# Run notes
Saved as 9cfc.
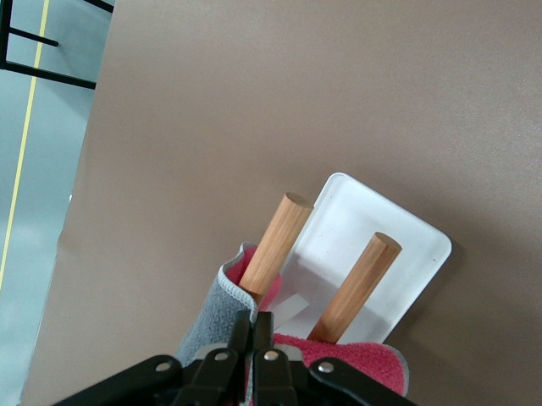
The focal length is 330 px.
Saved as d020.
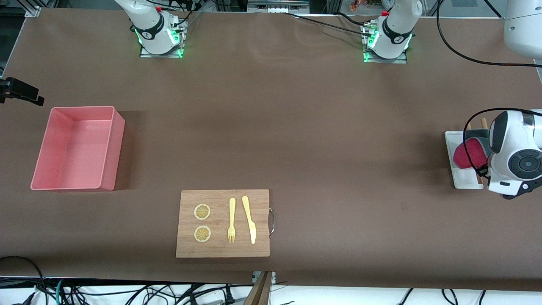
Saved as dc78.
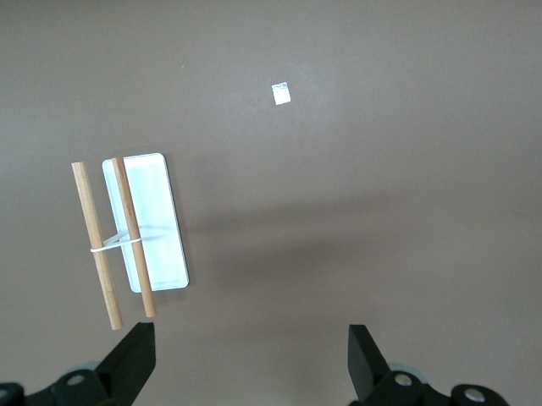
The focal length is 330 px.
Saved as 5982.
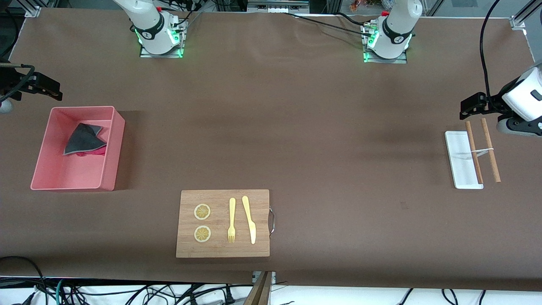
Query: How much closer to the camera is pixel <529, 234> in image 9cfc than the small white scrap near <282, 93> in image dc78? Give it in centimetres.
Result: 31.8 cm
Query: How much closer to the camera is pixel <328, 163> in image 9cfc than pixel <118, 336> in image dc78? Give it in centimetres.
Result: 34.1 cm
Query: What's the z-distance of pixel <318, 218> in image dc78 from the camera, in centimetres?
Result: 56.5 cm
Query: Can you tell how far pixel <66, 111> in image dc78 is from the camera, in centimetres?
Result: 54.6 cm
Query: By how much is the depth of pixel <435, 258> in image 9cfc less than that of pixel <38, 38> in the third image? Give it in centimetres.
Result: 28.8 cm
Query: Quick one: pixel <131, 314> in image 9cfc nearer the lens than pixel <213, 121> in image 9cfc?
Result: no
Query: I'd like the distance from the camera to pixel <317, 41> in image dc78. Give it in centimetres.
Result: 51.2 cm
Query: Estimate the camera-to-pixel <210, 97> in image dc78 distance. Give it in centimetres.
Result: 53.4 cm
